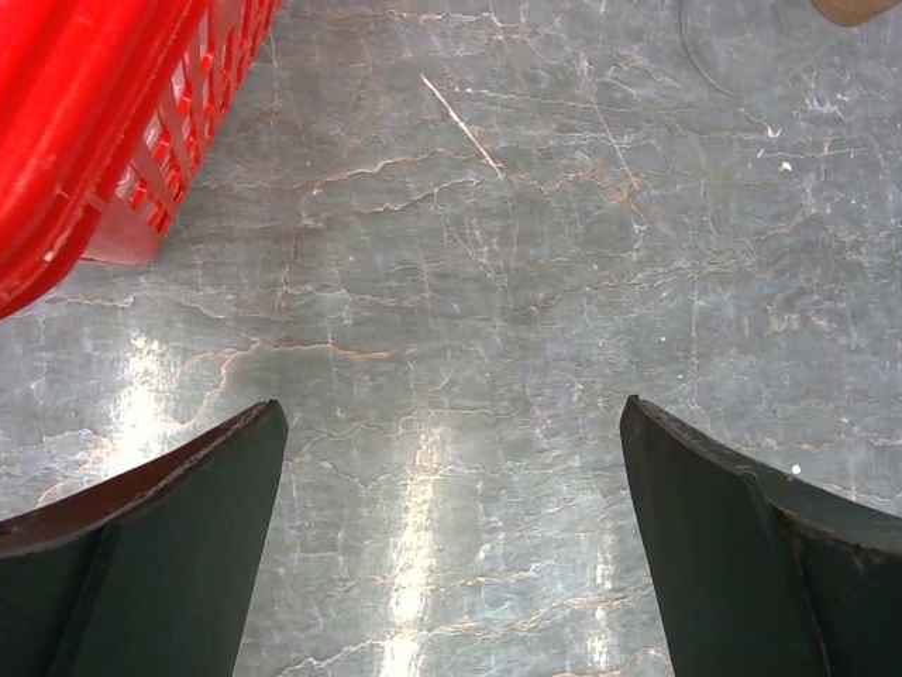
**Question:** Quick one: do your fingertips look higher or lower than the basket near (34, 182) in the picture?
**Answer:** The fingertips are lower in the picture.

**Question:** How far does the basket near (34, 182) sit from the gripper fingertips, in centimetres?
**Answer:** 10.4 cm in a straight line.

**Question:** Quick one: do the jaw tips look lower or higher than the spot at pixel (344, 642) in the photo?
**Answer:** The jaw tips are higher in the photo.

